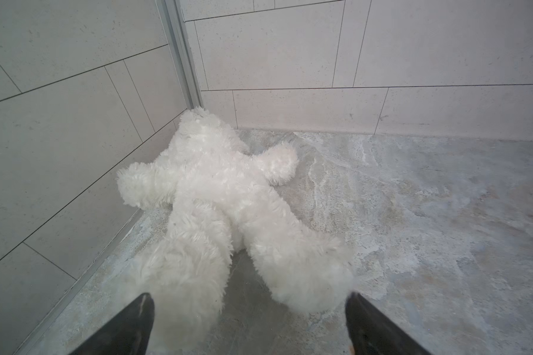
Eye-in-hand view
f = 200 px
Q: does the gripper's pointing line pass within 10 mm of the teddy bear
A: No.
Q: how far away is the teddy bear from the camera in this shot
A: 196 mm.
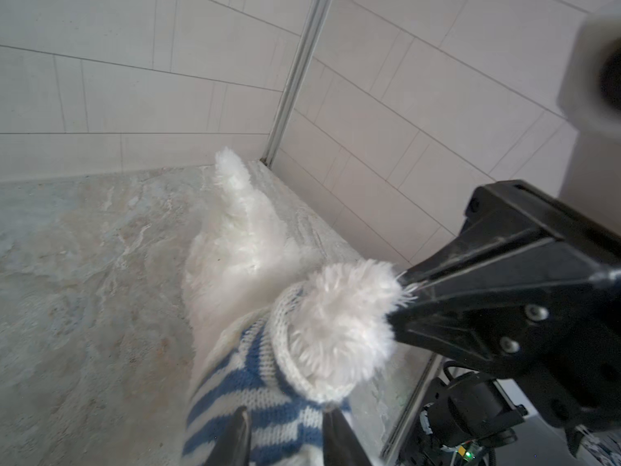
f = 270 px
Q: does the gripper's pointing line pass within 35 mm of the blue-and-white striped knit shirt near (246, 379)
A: Yes.
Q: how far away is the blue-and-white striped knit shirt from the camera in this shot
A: 116 mm.
